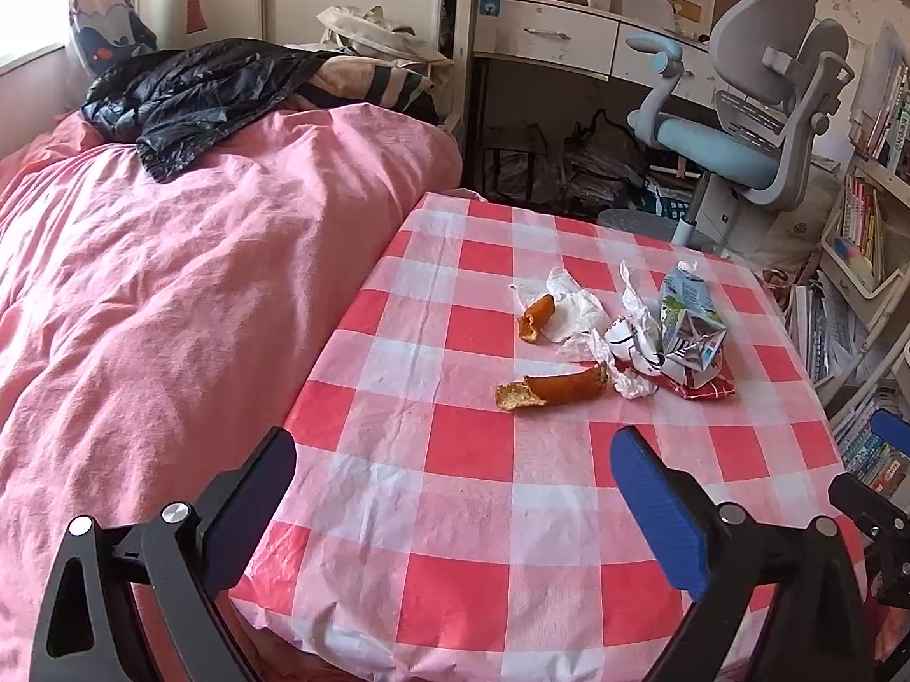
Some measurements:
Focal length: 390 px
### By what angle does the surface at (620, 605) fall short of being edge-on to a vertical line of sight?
90 deg

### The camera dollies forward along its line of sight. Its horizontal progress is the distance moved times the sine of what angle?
45 deg

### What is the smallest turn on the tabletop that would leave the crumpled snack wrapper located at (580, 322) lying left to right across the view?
69 deg

